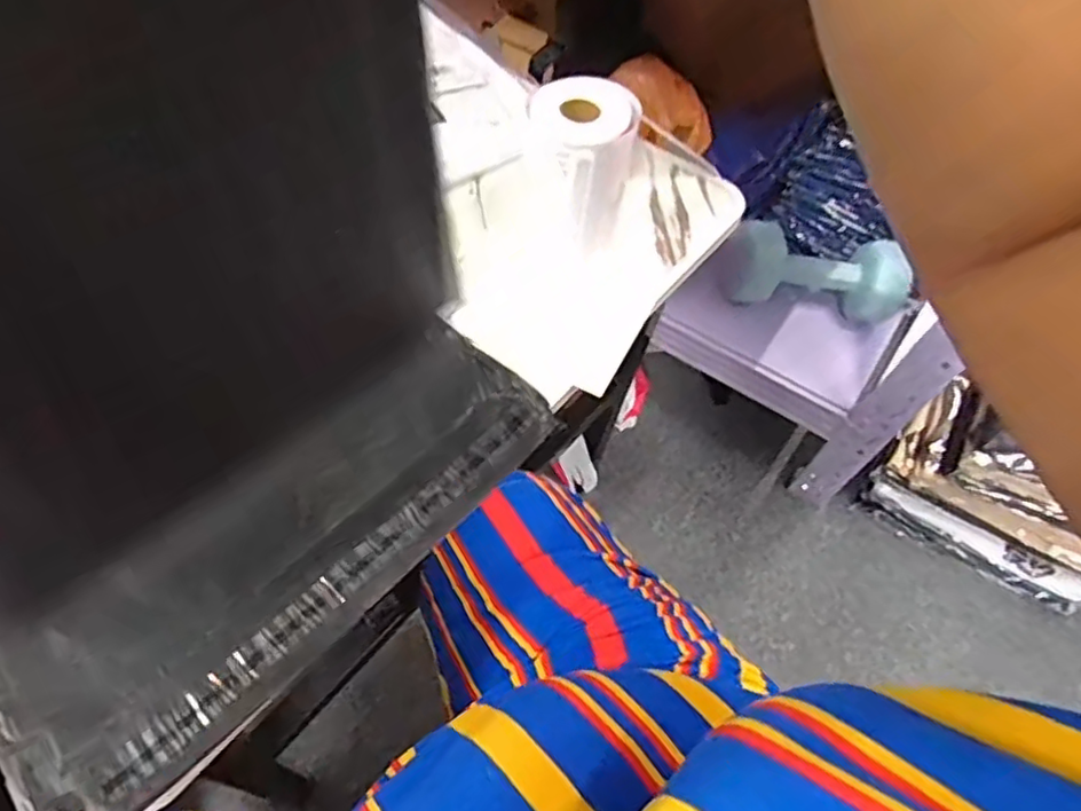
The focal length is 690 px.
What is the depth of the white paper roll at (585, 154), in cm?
50.0
